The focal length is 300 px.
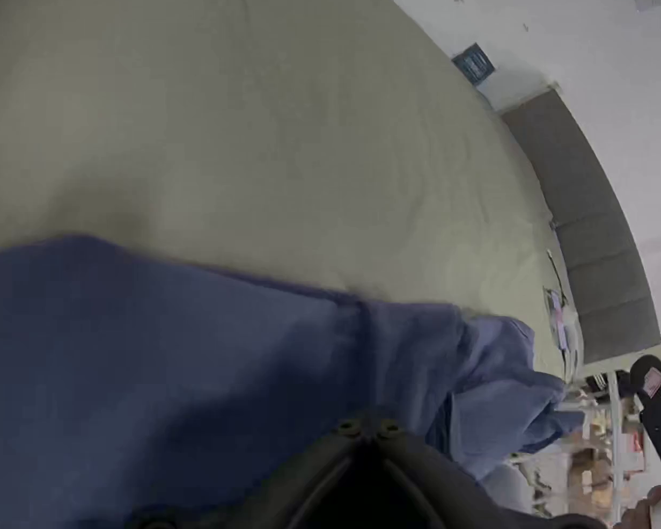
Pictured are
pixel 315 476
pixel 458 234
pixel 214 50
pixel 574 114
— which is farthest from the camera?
pixel 574 114

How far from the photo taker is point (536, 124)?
3.233 feet

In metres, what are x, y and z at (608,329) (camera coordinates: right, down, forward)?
(0.867, 0.196, 0.669)

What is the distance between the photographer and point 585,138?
2.705ft

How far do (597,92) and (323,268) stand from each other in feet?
5.75

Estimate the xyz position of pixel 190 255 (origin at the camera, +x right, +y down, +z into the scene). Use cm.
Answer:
(-6.2, -0.4, 12.7)

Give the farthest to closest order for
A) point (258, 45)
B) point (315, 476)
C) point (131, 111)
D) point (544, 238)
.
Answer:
point (544, 238) → point (258, 45) → point (131, 111) → point (315, 476)

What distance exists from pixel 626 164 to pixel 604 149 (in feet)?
1.16

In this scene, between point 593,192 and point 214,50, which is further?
point 593,192

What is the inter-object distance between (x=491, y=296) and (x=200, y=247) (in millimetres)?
338

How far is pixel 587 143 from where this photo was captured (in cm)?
81.5

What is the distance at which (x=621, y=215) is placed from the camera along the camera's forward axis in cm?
69.5

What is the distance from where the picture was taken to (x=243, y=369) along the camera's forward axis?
0.407 feet

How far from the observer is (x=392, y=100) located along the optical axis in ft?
1.05

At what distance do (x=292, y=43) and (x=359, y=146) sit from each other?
0.384 feet

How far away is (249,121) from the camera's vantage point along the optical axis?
170 mm

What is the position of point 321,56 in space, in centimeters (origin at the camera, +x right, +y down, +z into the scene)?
(-1.5, -19.8, 25.0)

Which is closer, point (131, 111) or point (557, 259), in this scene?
point (131, 111)

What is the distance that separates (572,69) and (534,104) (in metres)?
0.29

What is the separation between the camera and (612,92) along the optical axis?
0.92 metres

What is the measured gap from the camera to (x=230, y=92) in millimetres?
167

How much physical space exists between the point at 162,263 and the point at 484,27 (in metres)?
1.30

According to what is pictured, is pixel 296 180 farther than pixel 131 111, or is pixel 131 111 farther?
pixel 296 180
